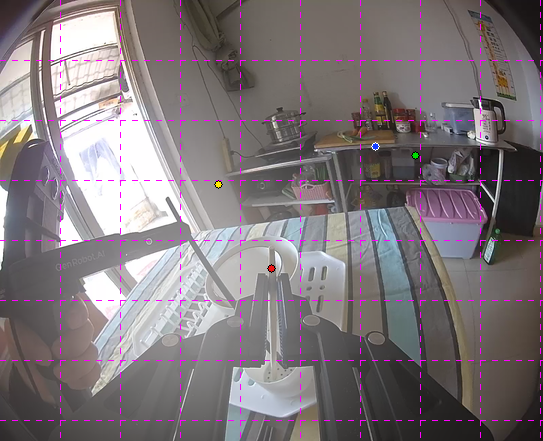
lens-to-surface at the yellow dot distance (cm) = 135.1
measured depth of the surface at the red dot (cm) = 12.4
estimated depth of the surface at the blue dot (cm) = 87.3
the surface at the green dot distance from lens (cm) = 109.6
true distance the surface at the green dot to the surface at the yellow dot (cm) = 136.7
